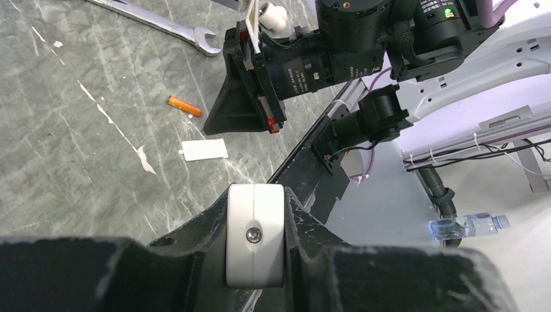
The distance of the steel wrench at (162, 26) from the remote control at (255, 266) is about 35.4 centimeters.
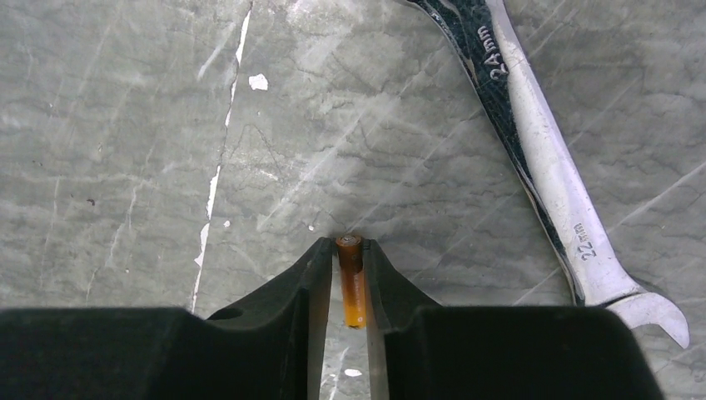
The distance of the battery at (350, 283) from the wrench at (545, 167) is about 8.7 centimeters.
